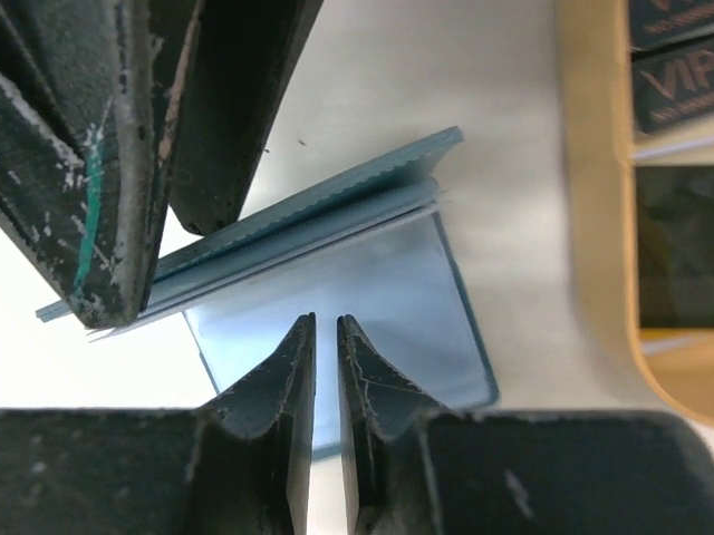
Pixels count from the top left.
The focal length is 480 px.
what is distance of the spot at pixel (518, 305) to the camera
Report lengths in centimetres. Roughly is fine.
It's roughly 18 centimetres from the lens.
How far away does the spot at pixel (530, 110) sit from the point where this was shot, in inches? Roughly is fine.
It's roughly 7 inches from the lens.
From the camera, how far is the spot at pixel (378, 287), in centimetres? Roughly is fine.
It's roughly 18 centimetres from the lens.
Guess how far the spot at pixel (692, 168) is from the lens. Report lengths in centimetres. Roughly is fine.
The depth is 15 centimetres.
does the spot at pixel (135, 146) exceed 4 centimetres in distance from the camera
Yes.
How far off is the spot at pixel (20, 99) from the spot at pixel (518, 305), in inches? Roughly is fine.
About 6 inches apart.
